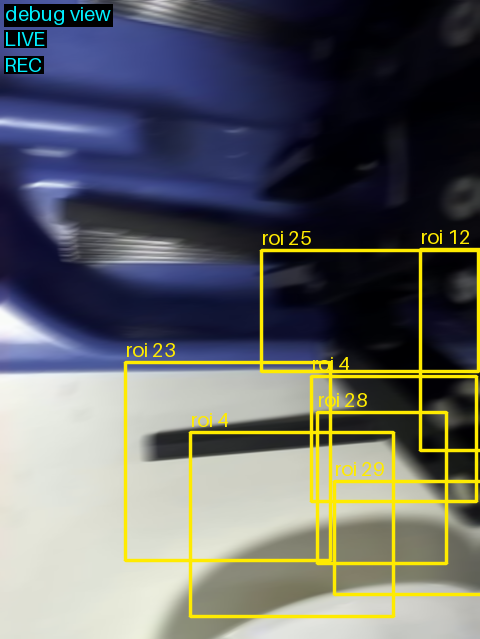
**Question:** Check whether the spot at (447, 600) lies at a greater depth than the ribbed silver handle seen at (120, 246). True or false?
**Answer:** true

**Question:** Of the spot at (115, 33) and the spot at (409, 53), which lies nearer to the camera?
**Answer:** the spot at (409, 53)

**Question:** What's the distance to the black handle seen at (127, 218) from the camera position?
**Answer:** about 6.5 inches

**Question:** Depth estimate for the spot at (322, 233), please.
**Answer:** about 7.6 inches

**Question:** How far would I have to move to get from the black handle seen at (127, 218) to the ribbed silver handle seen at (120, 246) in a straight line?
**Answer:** about 0.5 inches

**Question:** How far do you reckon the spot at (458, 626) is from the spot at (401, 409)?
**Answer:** about 9.7 inches

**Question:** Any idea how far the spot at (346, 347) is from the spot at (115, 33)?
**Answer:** about 5.2 inches

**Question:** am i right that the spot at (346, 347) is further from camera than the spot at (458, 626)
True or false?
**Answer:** false

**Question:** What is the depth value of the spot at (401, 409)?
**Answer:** about 3.7 inches

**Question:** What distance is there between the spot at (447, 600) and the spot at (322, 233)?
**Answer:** about 8.0 inches

